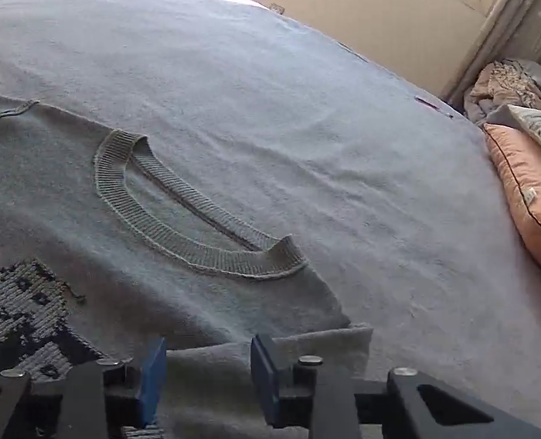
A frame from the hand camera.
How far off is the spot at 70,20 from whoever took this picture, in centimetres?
66.4 cm.
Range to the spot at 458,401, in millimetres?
77 mm.
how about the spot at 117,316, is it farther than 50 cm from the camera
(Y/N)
N.
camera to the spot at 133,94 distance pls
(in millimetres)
510 mm.
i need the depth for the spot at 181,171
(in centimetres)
41.9 cm.
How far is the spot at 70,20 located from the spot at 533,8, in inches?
88.2 in.
